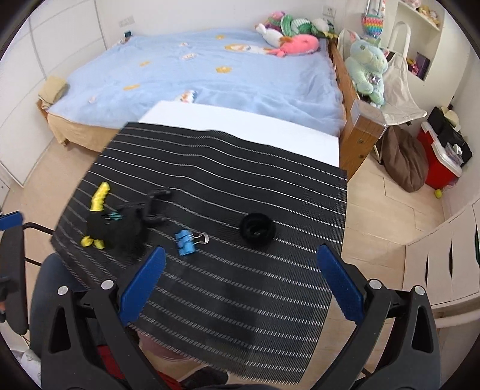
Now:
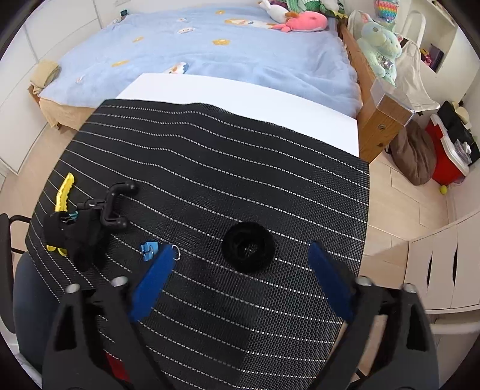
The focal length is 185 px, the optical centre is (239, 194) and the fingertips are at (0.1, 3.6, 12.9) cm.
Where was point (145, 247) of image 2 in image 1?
[179, 235]
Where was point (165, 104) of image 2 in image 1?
[184, 129]
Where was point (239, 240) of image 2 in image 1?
[251, 226]
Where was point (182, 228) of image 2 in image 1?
[207, 221]
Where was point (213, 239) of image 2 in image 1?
[231, 227]
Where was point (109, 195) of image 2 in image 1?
[148, 198]
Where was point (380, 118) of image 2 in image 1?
[359, 133]
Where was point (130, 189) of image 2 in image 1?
[165, 194]
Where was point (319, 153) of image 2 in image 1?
[307, 166]
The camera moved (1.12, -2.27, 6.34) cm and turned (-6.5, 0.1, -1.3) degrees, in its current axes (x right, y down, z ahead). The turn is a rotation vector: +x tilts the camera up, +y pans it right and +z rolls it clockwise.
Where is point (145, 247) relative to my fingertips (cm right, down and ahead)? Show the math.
Match in image 1: (179, 235)
Lens distortion: too large to triangulate
Estimated depth: about 13.5 cm
Right of the camera: about -7.8 cm
Down from the camera: about 4.4 cm
From the fingertips = (right, down, depth) - fingertips = (-7.8, 4.4, 13.5) - (0.1, 3.6, 12.9) = (-7.9, 0.8, 0.6) cm
Between the fingers? no
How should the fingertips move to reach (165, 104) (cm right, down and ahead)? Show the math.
Match in image 1: (184, 129)
Lens distortion: too large to triangulate
Estimated depth: about 22.1 cm
Right of the camera: about -10.4 cm
Down from the camera: about -12.6 cm
From the fingertips = (right, down, depth) - fingertips = (-10.4, -12.6, 22.1) - (0.1, 3.6, 12.9) = (-10.5, -16.2, 9.2) cm
Between the fingers? no
